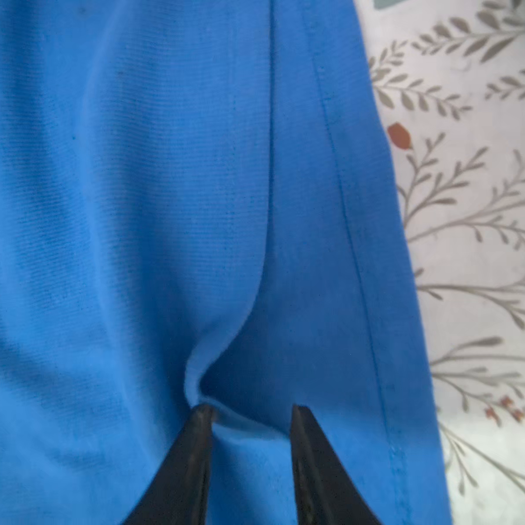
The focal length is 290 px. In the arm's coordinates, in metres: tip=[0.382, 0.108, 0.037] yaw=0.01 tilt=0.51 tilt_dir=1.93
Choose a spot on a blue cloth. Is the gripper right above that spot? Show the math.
Blue cloth: pixel (118, 234)
Spot straight below the gripper: (257, 395)
Gap right in the picture ≈ -0.044 m
Gap up in the picture ≈ 0.057 m
Picture right, in the arm's axes = (cos(yaw), sin(yaw)) = (cos(0.01), sin(0.01)) = (1.000, 0.010)
Picture up, in the arm's axes = (-sin(yaw), cos(yaw)) = (-0.010, 1.000)
Move = gap right × picture right + gap up × picture up = -0.044 × (1.000, 0.010) + 0.057 × (-0.010, 1.000) = (-0.045, 0.057) m
New position = tip + move = (0.382, 0.108) + (-0.045, 0.057) = (0.337, 0.165) m
Distance to move = √((-0.045)² + 0.057²) = 0.073 m
Lined up (within 0.02 m)? 0.073 ≥ 0.02, so no
